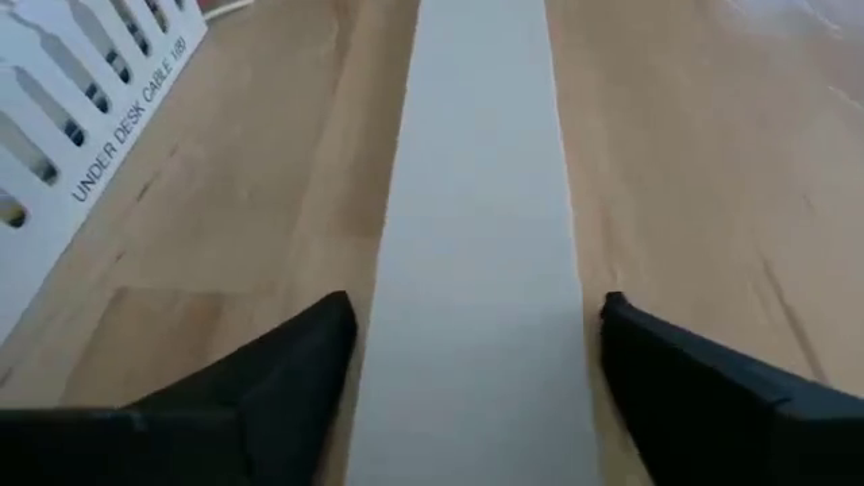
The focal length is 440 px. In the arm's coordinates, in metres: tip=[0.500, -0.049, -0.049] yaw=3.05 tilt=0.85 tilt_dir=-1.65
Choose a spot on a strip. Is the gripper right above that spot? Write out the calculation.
Strip: at (481, 243)
Where the gripper would land: (475, 318)
Gap right in the picture ≈ 0.002 m
Gap up in the picture ≈ 0.014 m
Picture right, in the arm's axes = (cos(yaw), sin(yaw)) = (cos(3.05), sin(3.05)) = (-0.996, 0.091)
Picture up, in the arm's axes = (-sin(yaw), cos(yaw)) = (-0.091, -0.996)
Move = gap right × picture right + gap up × picture up = 0.002 × (-0.996, 0.091) + 0.014 × (-0.091, -0.996) = (-0.003, -0.014) m
New position = tip + move = (0.500, -0.049) + (-0.003, -0.014) = (0.497, -0.063) m
Distance to move = √((-0.003)² + (-0.014)²) = 0.014 m
Lined up (within 0.02 m)? 0.014 < 0.02, so yes
